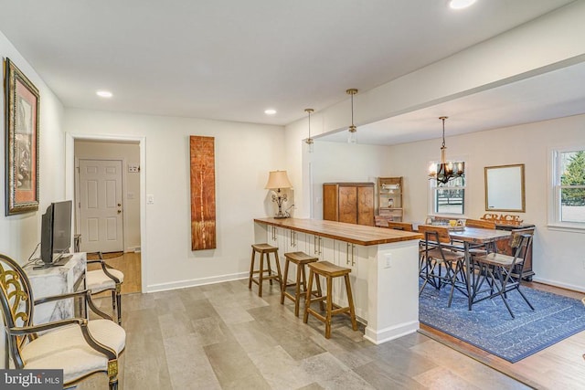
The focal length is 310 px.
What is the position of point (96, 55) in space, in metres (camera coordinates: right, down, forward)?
(-1.53, -1.09, 2.44)

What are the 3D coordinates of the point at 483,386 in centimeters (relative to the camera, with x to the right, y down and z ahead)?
(128, 128, 210)

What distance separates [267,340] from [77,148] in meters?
6.06

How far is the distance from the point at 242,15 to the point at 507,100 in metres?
3.33

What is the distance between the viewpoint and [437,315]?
3436mm

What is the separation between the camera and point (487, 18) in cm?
195

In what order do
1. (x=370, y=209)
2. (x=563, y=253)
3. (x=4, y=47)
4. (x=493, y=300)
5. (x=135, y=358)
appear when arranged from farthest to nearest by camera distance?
(x=370, y=209) → (x=563, y=253) → (x=493, y=300) → (x=135, y=358) → (x=4, y=47)

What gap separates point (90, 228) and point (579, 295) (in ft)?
27.8

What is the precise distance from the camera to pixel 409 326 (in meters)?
2.92

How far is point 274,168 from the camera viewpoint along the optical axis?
5.09m

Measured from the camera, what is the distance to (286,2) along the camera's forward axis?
1.78 metres

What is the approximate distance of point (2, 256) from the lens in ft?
5.99

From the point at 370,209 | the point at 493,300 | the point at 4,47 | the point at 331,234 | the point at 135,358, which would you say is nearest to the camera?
the point at 4,47

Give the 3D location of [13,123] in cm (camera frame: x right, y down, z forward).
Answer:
(-193, -49, 216)

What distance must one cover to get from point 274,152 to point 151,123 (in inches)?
72.6

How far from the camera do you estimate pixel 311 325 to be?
10.1 feet

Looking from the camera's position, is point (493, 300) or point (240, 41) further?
point (493, 300)

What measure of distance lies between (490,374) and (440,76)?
2292 mm

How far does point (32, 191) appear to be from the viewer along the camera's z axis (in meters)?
2.57

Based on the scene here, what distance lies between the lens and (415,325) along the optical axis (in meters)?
2.97

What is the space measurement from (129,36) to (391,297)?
9.60 ft

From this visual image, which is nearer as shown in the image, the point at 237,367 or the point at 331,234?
the point at 237,367

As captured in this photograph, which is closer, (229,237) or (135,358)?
(135,358)
